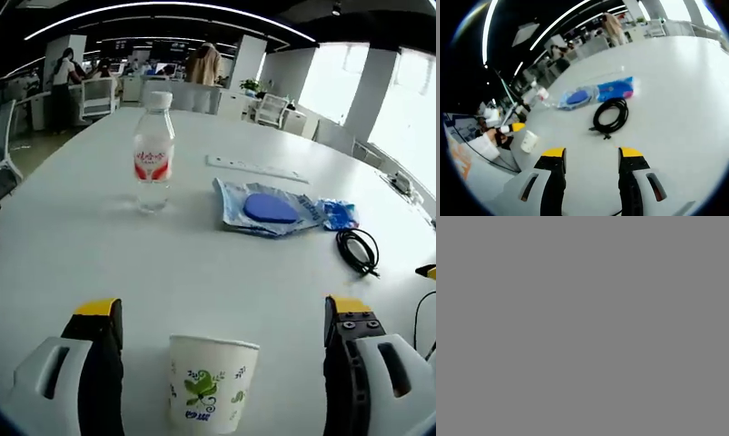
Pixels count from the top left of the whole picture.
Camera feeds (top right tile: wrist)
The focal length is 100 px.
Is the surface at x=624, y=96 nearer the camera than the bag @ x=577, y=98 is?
yes
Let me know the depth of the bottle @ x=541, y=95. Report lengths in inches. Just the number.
18.4
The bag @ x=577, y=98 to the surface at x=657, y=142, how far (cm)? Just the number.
33.4
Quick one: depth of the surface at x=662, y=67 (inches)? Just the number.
11.2
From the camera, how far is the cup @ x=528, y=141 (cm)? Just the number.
31.6
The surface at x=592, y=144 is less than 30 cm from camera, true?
yes
